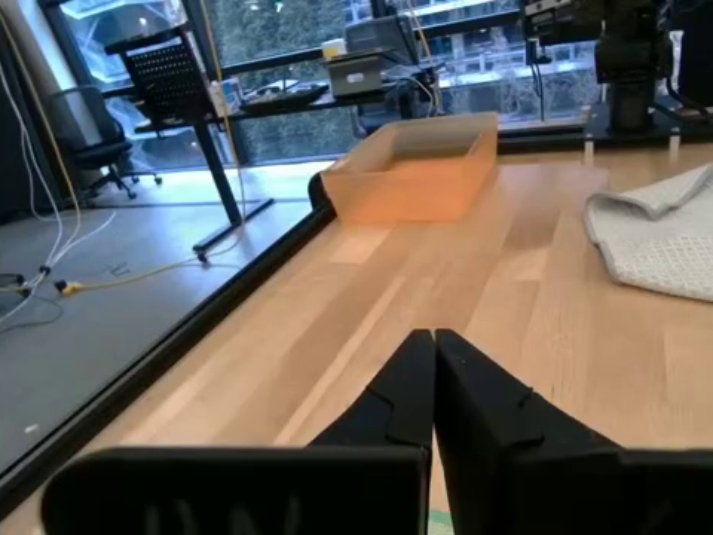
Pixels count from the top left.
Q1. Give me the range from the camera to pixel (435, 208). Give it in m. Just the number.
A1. 0.572

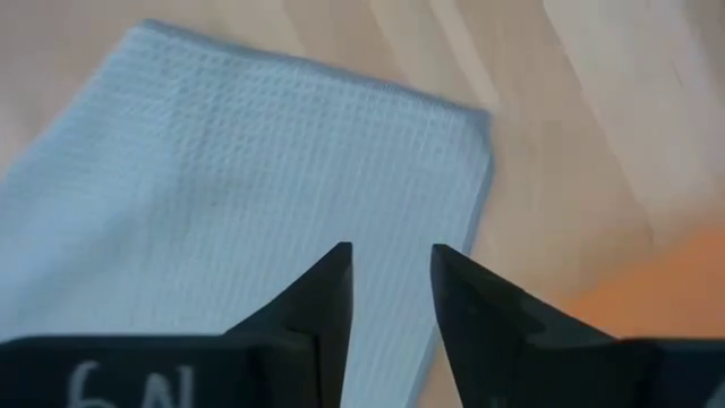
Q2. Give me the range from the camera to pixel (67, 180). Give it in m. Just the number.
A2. 0.244

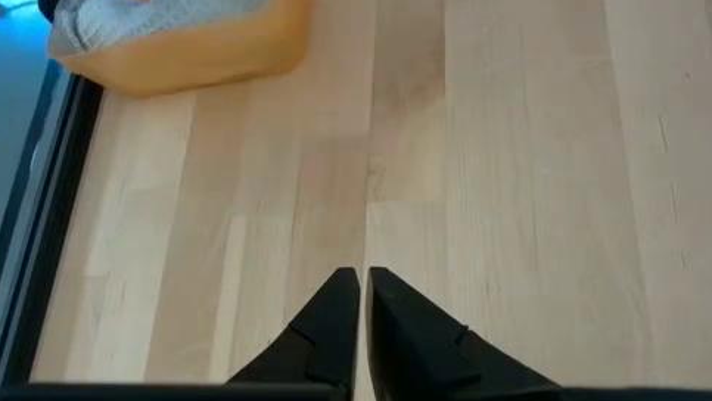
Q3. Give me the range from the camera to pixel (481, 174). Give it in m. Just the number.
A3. 0.279

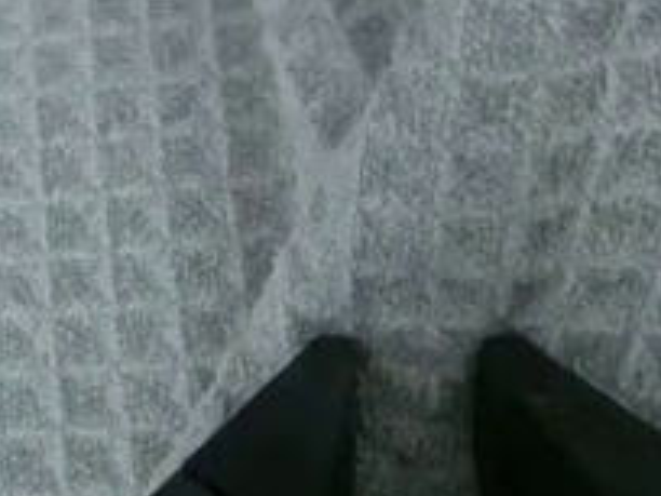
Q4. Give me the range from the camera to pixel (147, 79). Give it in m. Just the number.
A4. 0.119

